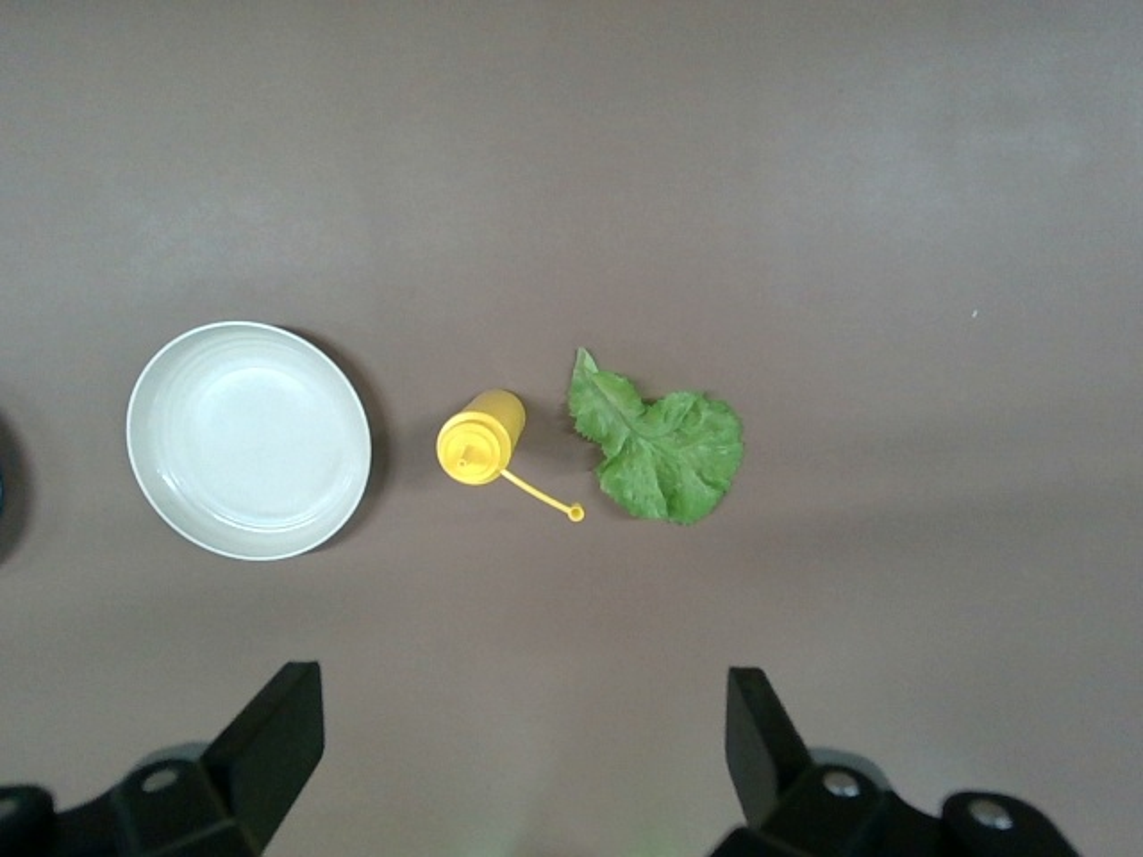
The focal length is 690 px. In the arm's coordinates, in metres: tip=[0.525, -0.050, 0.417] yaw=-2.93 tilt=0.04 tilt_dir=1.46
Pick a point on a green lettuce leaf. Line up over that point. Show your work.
Green lettuce leaf: at (672, 450)
Spot straight below the gripper: (564, 424)
Offset right in the picture ≈ 0.088 m
Offset up in the picture ≈ -0.020 m
Picture right, in the arm's axes = (cos(yaw), sin(yaw)) = (cos(-2.93), sin(-2.93)) = (-0.978, -0.210)
Picture up, in the arm's axes = (-sin(yaw), cos(yaw)) = (0.210, -0.978)
Move = offset right × picture right + offset up × picture up = 0.088 × (-0.978, -0.210) + (-0.020) × (0.210, -0.978) = (-0.090, 0.001) m
Target = tip + move = (0.525, -0.050) + (-0.090, 0.001) = (0.435, -0.049) m
Distance to move = √((-0.090)² + 0.001²) = 0.090 m
Lined up to begin with (within 0.02 m)? 0.090 ≥ 0.02, so no
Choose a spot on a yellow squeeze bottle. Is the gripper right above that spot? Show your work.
Yellow squeeze bottle: at (477, 438)
Spot straight below the gripper: (564, 424)
Offset right in the picture ≈ -0.050 m
Offset up in the picture ≈ 0.014 m, ignoring height (the point only appears below the landing spot because of the viewpoint)
Picture right, in the arm's axes = (cos(yaw), sin(yaw)) = (cos(-2.93), sin(-2.93)) = (-0.978, -0.210)
Picture up, in the arm's axes = (-sin(yaw), cos(yaw)) = (0.210, -0.978)
Move = offset right × picture right + offset up × picture up = -0.050 × (-0.978, -0.210) + 0.014 × (0.210, -0.978) = (0.052, -0.003) m
Target = tip + move = (0.525, -0.050) + (0.052, -0.003) = (0.577, -0.053) m
Distance to move = √(0.052² + (-0.003)²) = 0.052 m
Lined up (within 0.02 m)? 0.052 ≥ 0.02, so no
